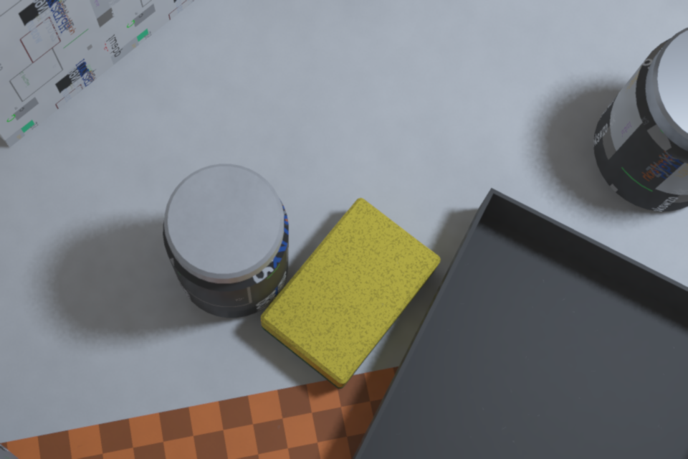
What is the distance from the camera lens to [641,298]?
2.045ft

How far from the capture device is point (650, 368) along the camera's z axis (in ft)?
2.010

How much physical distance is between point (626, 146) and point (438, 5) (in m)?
0.158

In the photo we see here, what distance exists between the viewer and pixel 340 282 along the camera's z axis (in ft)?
1.941

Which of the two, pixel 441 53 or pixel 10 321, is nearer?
pixel 10 321

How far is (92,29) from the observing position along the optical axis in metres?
0.594

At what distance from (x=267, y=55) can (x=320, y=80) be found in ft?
0.120

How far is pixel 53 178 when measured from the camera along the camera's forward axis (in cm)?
62.6

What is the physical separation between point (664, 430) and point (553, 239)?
12.5 cm

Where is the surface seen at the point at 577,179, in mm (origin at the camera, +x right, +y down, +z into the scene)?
(142, -30, 645)

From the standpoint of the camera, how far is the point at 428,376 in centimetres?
60.4

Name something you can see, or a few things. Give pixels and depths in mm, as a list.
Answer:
- jar [227, 239]: 521 mm

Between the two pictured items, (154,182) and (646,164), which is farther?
(154,182)

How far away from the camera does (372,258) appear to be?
1.957 ft

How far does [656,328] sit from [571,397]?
6.6 centimetres

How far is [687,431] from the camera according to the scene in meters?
0.604

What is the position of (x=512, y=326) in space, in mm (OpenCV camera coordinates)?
(98, 56, 615)

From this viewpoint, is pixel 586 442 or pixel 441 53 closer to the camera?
pixel 586 442
